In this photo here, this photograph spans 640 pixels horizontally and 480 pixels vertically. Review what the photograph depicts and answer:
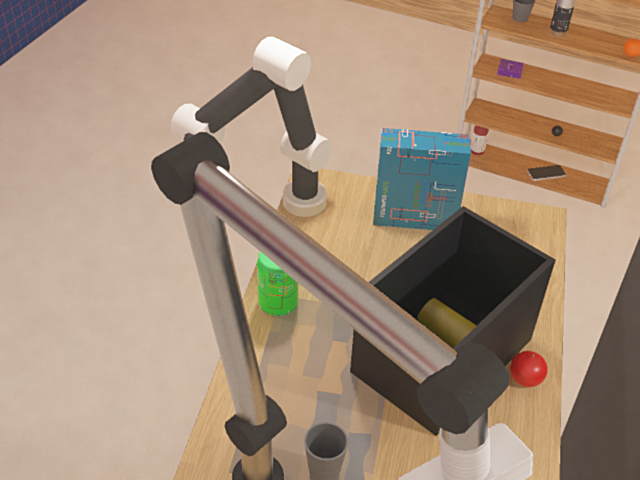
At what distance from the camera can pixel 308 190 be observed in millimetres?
1885

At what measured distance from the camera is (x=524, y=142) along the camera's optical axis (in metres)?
3.655

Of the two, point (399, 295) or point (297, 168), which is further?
point (297, 168)

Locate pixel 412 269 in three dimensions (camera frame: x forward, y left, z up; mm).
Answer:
(1564, -165, -53)

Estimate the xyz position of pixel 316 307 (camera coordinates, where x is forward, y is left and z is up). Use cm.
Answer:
(172.6, 0.7, -13.3)

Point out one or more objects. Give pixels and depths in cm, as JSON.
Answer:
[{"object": "box", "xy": [420, 177], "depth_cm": 179.6}, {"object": "cup", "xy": [445, 322], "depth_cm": 153.9}]

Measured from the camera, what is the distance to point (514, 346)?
161.2 cm

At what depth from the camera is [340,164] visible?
3.516m

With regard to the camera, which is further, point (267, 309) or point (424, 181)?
point (424, 181)

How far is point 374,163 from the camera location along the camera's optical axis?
11.572ft

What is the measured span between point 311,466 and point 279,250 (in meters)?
0.563

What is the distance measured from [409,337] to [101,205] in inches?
101.70

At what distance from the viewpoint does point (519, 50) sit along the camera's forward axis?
4168mm

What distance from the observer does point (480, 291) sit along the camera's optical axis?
1695 mm

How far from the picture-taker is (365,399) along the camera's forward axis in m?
1.572

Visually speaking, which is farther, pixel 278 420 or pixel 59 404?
pixel 59 404

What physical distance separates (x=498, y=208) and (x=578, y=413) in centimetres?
72.2

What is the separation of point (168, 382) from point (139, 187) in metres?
0.947
